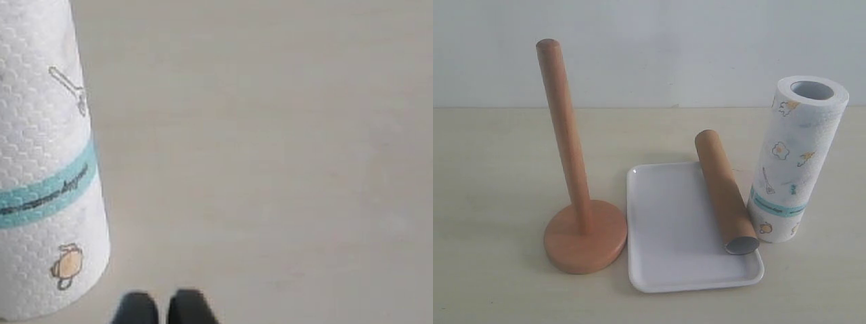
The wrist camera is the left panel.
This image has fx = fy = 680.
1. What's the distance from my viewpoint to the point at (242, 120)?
Roughly 46.2cm.
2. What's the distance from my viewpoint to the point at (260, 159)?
Roughly 42.6cm.
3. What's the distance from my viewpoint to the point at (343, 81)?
Roughly 49.1cm.
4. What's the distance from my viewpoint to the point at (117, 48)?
Roughly 55.6cm.
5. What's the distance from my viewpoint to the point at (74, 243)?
Roughly 32.4cm.
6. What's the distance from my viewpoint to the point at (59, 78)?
Roughly 27.8cm.
